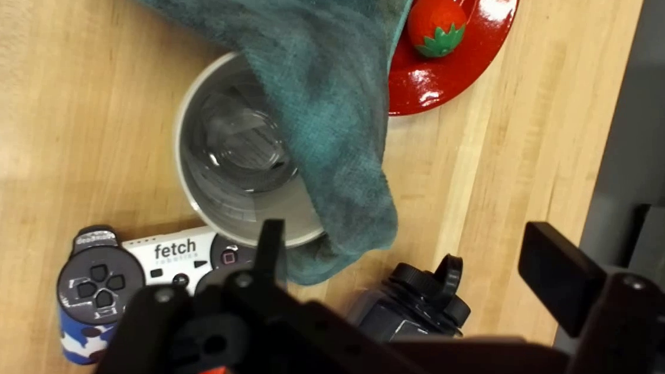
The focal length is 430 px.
estimated depth of the teal towel located at column 331, row 106: 18.9 centimetres
true distance the red plate located at column 483, row 41 to the teal towel located at column 331, row 106: 23.5 centimetres
camera range to the red plate located at column 483, row 41: 36.6 centimetres
the white controller located at column 175, row 251 camera range: 27.4 centimetres
Euclidean point column 339, row 186–the white controller located at column 175, row 251: 13.4 centimetres
